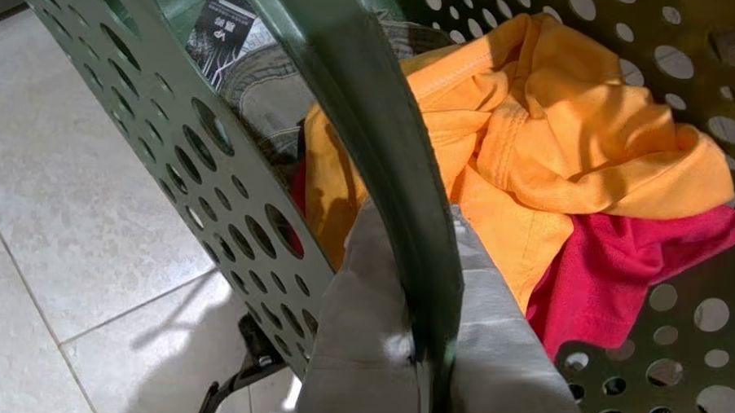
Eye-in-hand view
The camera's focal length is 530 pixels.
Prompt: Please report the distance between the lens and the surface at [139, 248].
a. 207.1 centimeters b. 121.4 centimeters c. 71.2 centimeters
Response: c.

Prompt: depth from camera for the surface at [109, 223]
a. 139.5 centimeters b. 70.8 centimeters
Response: b.

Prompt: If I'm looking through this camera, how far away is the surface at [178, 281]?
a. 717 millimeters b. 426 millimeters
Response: a.

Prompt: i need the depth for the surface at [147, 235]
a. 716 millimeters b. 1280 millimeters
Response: a.

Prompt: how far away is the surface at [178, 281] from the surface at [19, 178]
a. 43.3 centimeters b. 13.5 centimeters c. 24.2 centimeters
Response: c.

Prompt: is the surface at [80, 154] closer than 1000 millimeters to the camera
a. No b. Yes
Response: b.

